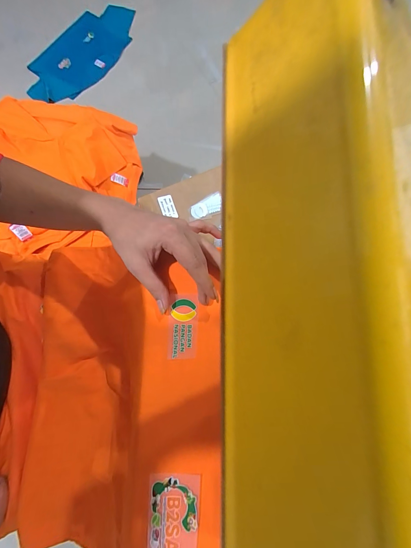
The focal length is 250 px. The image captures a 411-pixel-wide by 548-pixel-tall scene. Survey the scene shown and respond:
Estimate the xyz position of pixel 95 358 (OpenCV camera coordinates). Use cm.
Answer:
(-18.7, 13.9, 41.1)

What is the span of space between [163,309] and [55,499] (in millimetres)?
351

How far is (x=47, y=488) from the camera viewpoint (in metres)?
0.373

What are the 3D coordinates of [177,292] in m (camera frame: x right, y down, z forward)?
(-0.038, 0.022, 0.311)

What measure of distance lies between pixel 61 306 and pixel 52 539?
1.094 ft

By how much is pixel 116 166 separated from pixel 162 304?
2.059 ft

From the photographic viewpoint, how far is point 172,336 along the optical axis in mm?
301

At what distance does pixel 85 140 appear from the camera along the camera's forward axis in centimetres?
70.1

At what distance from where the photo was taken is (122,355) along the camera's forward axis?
0.411 metres

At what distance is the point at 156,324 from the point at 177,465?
0.151m

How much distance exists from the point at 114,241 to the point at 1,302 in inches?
9.34

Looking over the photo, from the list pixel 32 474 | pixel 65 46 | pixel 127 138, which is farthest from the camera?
pixel 65 46

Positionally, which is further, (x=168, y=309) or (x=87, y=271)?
(x=87, y=271)

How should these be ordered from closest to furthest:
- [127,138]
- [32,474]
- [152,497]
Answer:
[152,497] < [32,474] < [127,138]

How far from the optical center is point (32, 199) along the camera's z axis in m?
0.297

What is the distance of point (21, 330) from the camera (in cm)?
38.3

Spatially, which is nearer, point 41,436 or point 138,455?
point 138,455

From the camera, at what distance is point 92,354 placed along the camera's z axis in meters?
0.408

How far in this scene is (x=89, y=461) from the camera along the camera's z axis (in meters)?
0.386

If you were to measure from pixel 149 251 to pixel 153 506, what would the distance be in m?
0.269

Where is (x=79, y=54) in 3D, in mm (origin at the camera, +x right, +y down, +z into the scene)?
(-656, -1116, 1245)

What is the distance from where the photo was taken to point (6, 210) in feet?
1.013

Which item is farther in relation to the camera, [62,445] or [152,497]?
[62,445]
